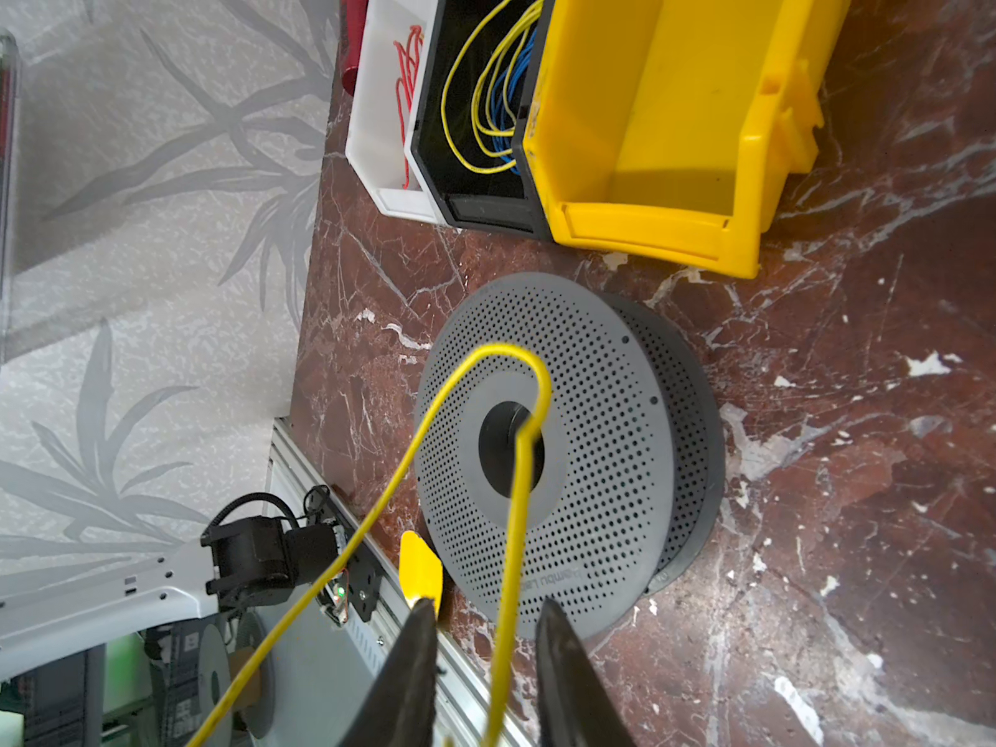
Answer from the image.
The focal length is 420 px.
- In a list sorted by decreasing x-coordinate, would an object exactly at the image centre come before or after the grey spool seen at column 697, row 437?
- after
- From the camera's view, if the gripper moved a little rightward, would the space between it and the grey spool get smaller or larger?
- smaller
